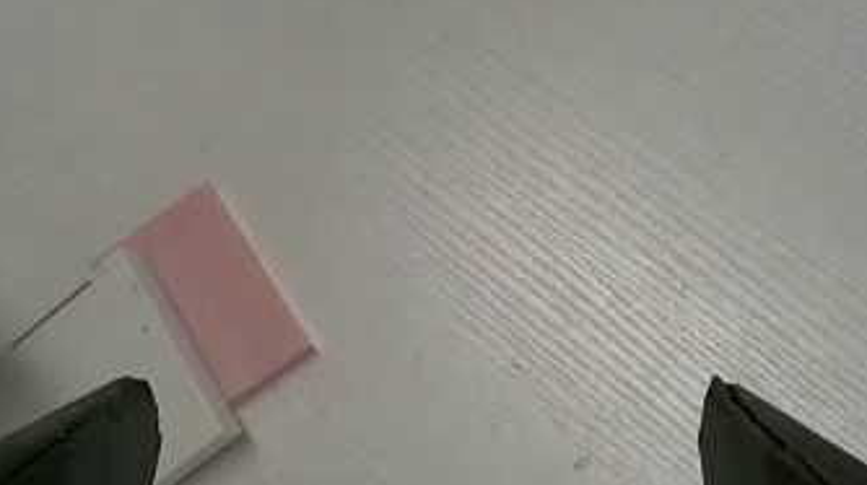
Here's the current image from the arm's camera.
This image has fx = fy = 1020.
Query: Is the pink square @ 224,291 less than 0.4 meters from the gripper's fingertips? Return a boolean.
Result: true
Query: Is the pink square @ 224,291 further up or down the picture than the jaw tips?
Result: up
